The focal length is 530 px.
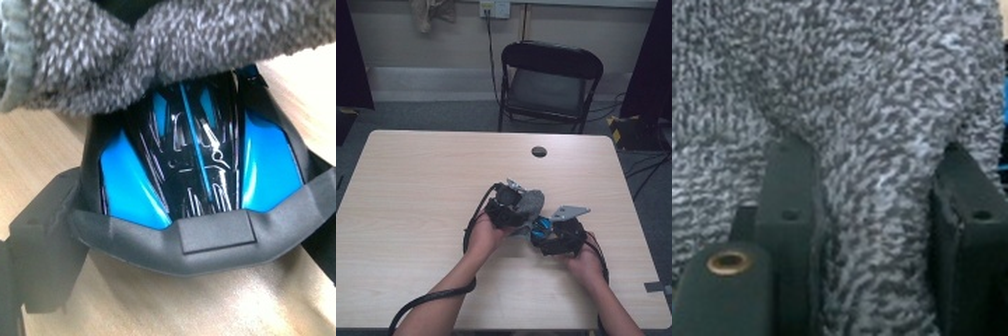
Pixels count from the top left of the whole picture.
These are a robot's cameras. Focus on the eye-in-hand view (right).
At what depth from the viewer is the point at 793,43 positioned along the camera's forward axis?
3.73 inches

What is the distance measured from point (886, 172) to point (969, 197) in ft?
0.042

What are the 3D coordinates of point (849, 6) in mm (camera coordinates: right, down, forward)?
(2, -28, 92)

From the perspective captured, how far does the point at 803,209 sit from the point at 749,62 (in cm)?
3.6

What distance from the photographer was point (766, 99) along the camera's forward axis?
9.9cm

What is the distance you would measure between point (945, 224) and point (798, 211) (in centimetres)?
2.1

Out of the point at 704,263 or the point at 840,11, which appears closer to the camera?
the point at 704,263

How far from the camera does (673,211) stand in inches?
3.64

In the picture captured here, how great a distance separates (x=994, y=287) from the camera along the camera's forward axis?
0.073m

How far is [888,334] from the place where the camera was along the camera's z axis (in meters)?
0.076

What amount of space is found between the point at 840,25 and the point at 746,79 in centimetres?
2.1

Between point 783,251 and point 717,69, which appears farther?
point 717,69

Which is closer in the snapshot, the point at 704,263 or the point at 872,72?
the point at 704,263

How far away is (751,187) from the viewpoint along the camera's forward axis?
0.096m

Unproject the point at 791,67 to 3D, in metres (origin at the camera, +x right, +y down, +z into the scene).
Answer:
(-0.009, -0.018, 0.096)

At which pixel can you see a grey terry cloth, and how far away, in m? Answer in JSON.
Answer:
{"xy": [807, 35], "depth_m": 0.094}

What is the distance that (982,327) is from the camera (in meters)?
0.075

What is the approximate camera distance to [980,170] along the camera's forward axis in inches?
3.29
